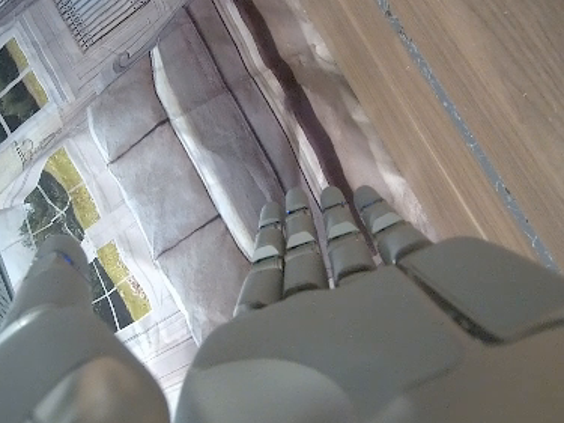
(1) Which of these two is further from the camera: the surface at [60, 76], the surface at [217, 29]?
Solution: It would be the surface at [60, 76].
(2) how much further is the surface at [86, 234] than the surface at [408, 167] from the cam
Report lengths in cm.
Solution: Approximately 8.6 cm.
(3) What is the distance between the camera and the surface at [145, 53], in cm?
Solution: That's 63.9 cm.
